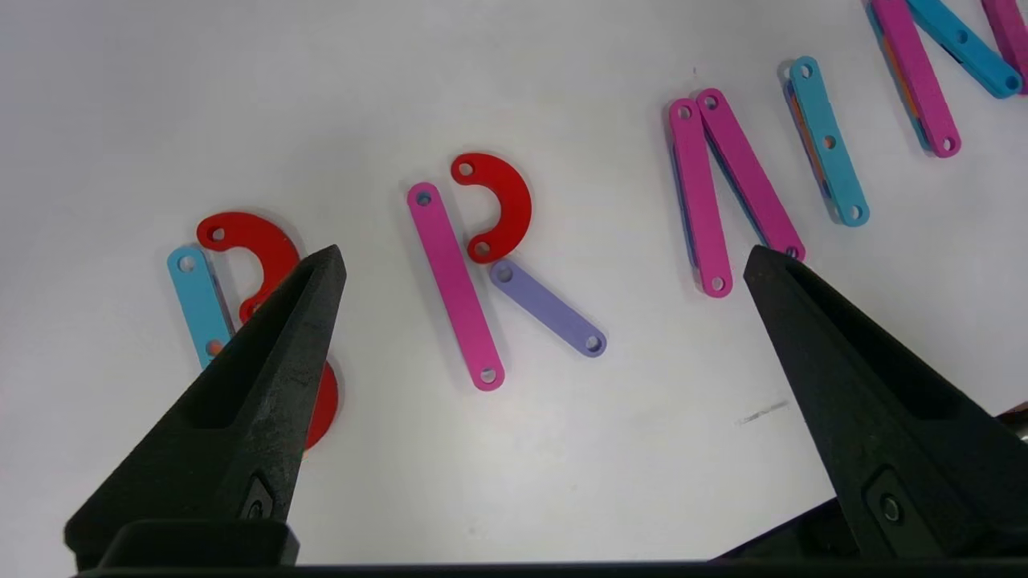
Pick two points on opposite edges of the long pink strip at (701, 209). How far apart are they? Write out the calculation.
Physical span ~ 13.0 cm
Endpoints: (680, 100), (718, 297)
Apparent span = sqrt((718 - 680)**2 + (297 - 100)**2) = 201 px
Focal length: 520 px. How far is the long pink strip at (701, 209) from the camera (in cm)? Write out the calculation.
Distance from the camera = focal length * physical span / apparent span = 520 * 13.0 / 201 = 33.6 cm
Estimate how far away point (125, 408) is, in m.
0.30
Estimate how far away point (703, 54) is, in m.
0.35
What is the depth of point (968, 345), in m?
0.36
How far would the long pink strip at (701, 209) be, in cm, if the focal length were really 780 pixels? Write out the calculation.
Distance from the camera = focal length * physical span / apparent span = 780 * 13.0 / 201 = 50.4 cm
